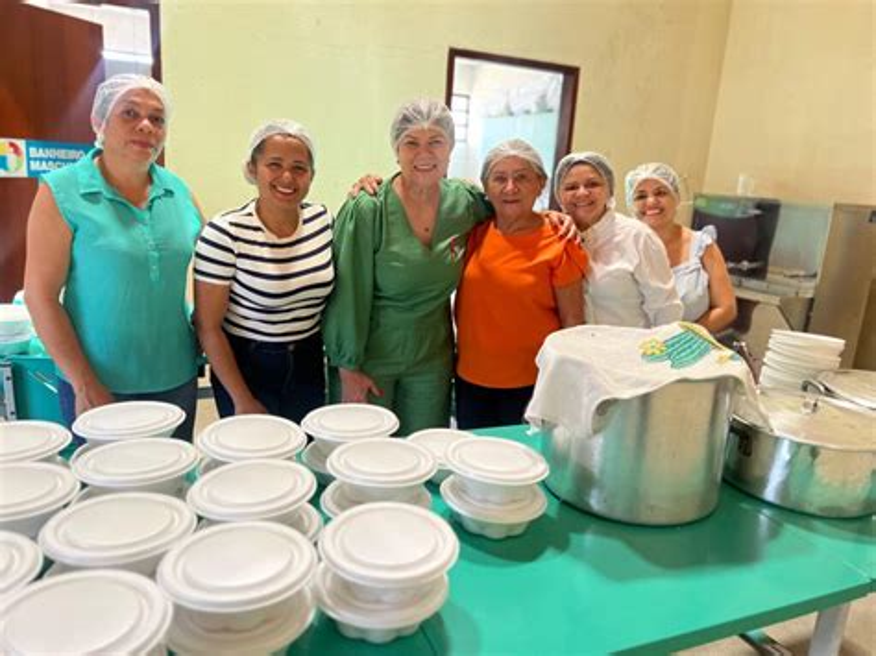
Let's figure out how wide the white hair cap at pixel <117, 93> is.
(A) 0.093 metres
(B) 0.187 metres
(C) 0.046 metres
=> B
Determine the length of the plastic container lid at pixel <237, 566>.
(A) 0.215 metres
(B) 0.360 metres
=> A
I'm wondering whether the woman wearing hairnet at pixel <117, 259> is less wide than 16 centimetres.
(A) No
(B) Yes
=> A
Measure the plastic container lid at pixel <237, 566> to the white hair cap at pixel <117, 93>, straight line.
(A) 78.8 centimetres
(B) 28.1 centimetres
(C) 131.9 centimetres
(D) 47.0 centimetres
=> C
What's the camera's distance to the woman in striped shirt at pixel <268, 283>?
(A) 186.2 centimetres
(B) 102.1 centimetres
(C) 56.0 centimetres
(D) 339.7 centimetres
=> A
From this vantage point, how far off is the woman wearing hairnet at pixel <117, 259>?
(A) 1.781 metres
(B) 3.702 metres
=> A
